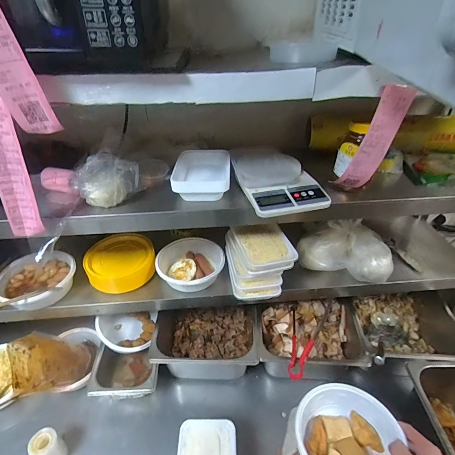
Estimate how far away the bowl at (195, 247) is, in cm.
77.0
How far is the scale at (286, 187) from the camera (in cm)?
63.3
